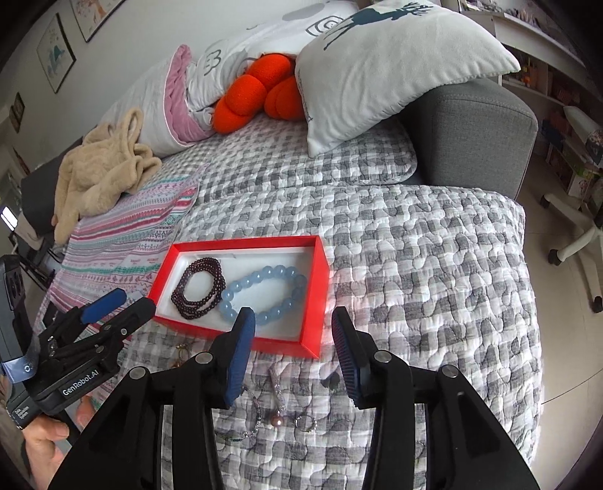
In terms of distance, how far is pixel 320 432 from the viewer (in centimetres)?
14.7

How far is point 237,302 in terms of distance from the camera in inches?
8.00

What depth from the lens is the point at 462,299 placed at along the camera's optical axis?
17.2 centimetres

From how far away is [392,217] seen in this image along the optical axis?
9.90 inches

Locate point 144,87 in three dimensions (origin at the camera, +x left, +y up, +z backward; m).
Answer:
(0.649, 0.723, -0.643)

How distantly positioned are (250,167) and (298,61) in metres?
0.272

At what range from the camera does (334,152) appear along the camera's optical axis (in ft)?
1.270

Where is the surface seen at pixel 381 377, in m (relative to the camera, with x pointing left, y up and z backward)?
(-0.028, -0.040, -0.064)

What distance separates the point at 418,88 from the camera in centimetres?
21.8

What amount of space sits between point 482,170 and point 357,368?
0.348 m

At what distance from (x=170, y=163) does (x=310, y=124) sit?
0.621 m

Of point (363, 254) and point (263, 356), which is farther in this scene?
point (363, 254)

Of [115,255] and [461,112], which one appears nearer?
[461,112]

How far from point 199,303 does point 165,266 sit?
74mm

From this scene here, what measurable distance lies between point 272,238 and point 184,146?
75.3 centimetres

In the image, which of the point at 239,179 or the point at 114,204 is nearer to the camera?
the point at 239,179

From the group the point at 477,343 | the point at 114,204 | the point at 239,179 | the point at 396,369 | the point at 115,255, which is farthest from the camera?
the point at 114,204

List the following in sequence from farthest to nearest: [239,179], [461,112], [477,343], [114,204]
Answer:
[114,204] → [239,179] → [461,112] → [477,343]

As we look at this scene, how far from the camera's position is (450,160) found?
0.251 meters

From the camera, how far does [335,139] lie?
362 mm

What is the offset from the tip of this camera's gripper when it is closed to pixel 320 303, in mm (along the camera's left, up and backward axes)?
(-21, -5, -66)

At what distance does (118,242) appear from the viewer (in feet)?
1.829

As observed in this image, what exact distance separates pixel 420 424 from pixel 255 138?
649mm

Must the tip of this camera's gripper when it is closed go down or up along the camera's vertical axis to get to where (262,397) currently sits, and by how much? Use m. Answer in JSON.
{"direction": "down", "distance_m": 0.092}

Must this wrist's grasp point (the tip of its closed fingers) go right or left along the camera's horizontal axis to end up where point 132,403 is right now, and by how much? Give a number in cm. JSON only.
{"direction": "left", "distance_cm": 5.0}

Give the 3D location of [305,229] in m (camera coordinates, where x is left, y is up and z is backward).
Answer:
(-0.012, 0.031, -0.281)

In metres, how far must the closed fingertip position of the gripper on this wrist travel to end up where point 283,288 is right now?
0.067
